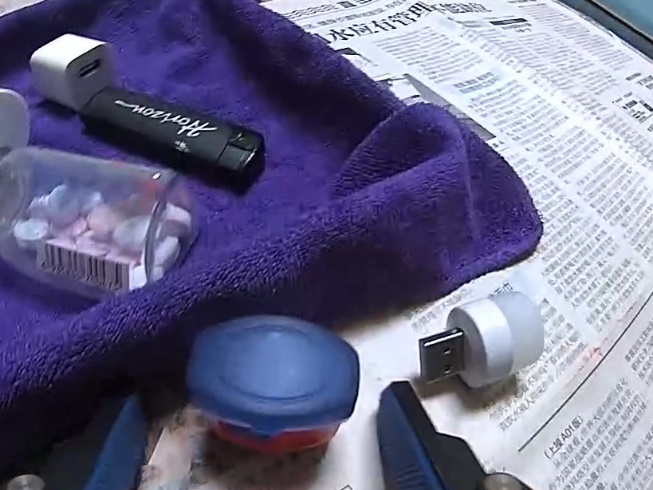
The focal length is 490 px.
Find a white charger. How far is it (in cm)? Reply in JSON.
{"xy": [71, 68], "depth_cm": 18.3}
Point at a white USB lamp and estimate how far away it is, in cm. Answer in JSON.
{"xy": [489, 335], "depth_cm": 11.3}
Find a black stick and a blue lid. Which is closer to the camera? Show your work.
Black stick: at (175, 132), depth ≈ 17.1 cm
Blue lid: at (274, 379), depth ≈ 9.3 cm
Comparison: 9.3 < 17.1
Closer to the camera: blue lid
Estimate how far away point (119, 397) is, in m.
0.102
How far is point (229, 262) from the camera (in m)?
0.107
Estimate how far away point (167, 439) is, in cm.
11.9
